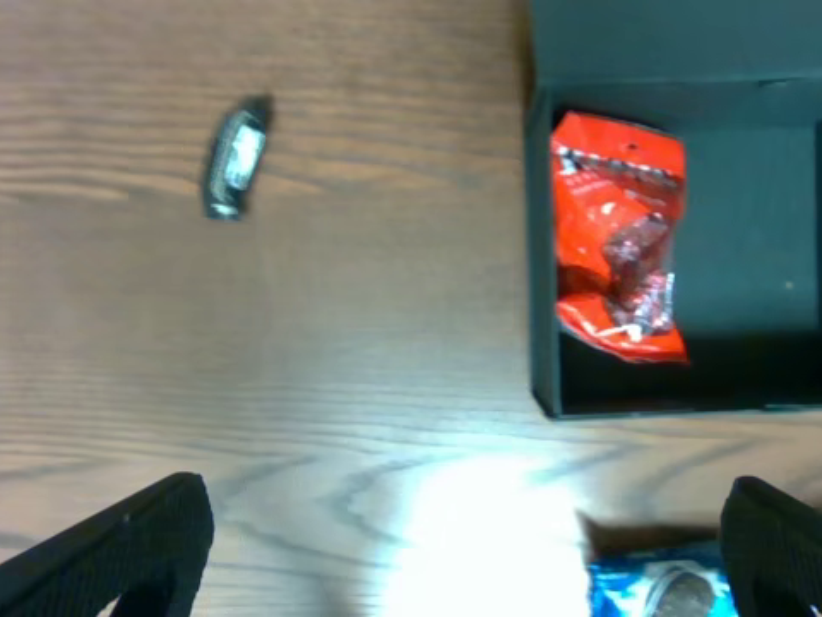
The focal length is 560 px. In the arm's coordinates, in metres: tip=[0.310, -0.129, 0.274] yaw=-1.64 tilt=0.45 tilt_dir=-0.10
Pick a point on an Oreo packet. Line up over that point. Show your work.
Oreo packet: at (668, 581)
Going straight down, the gripper lands at: (452, 356)
Gap right in the image ≈ 0.136 m
Gap up in the image ≈ -0.136 m
Image right, in the arm's axes = (cos(yaw), sin(yaw)) = (cos(-1.64), sin(-1.64)) = (-0.069, -0.998)
Image up, in the arm's axes = (-sin(yaw), cos(yaw)) = (0.998, -0.069)
Move = gap right × image right + gap up × image up = 0.136 × (-0.069, -0.998) + (-0.136) × (0.998, -0.069) = (-0.145, -0.126) m
Target = tip + move = (0.310, -0.129) + (-0.145, -0.126) = (0.165, -0.255) m
Length of the move = √((-0.145)² + (-0.126)²) = 0.192 m
Lined up to begin with (within 0.02 m)? 0.192 ≥ 0.02, so no
